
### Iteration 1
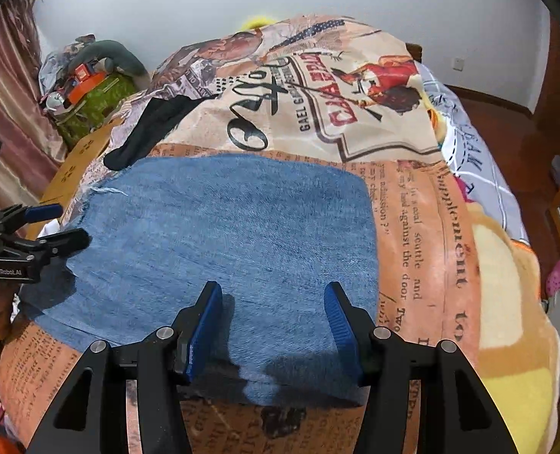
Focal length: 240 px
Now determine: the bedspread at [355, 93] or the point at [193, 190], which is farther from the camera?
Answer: I'd go with the bedspread at [355, 93].

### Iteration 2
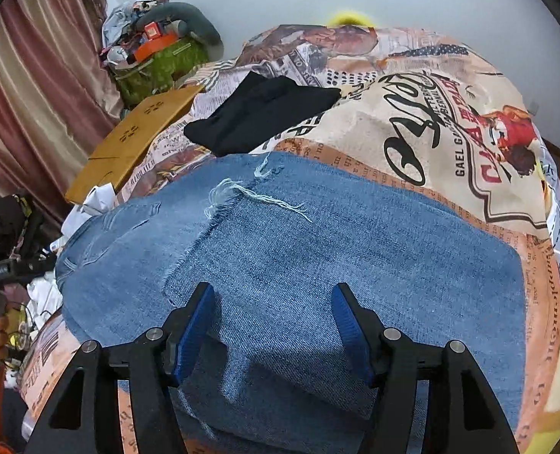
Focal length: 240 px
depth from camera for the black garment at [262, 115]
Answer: Roughly 42 cm.
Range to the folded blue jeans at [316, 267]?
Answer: It's about 13 cm away.
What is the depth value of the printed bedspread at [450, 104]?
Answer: 23 cm, roughly.
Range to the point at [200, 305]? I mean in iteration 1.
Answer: The depth is 9 cm.
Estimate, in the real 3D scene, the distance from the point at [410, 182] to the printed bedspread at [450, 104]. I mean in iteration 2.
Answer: Estimated: 16 cm.
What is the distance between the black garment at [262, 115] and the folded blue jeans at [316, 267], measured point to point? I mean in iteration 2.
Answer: roughly 38 cm
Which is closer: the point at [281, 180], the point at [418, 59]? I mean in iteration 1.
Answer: The point at [281, 180] is in front.
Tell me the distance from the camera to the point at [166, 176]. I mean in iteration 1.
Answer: I'd estimate 19 cm.
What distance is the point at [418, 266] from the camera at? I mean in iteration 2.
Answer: The point at [418, 266] sits about 13 cm away.
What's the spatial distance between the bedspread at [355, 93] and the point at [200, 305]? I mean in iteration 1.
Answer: About 35 cm, straight-line.
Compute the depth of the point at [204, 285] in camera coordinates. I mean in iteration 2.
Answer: It's roughly 11 cm from the lens.
